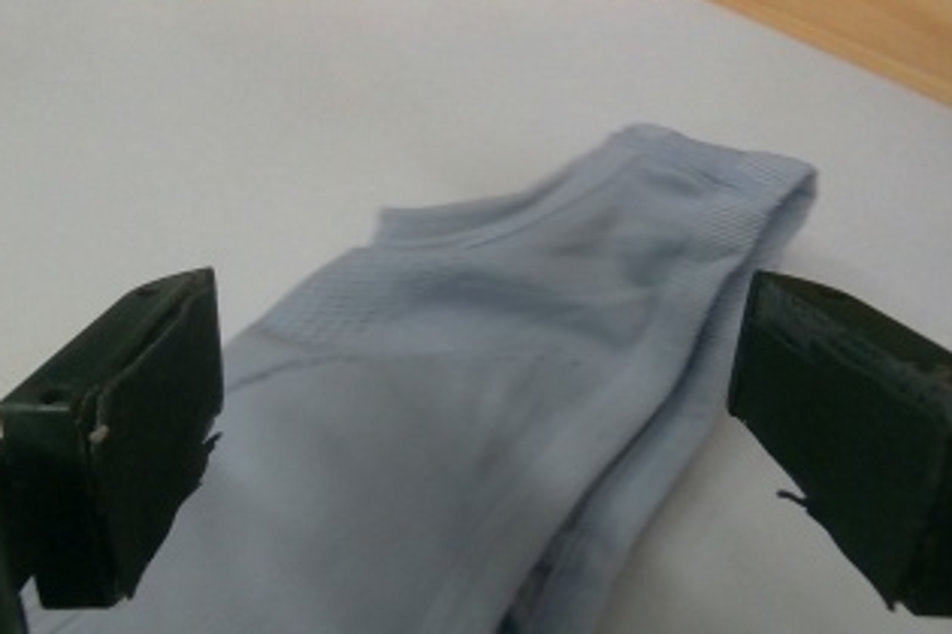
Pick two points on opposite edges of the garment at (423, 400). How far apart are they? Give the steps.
Physical size ≈ 12.2 cm
Opposite edges: (287, 299), (627, 550)
Size in pixels = √((627 - 287)² + (550 - 299)²) = 423 px
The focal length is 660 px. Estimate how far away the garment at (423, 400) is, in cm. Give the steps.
Distance from the camera = focal length × physical size / size in pixels = 660 × 12.2 / 423 = 19.0 cm
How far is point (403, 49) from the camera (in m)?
0.293
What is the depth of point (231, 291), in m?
0.233
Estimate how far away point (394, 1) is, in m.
0.314
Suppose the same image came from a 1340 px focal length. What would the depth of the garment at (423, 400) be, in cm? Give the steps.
Distance from the camera = focal length × physical size / size in pixels = 1340 × 12.2 / 423 = 38.6 cm
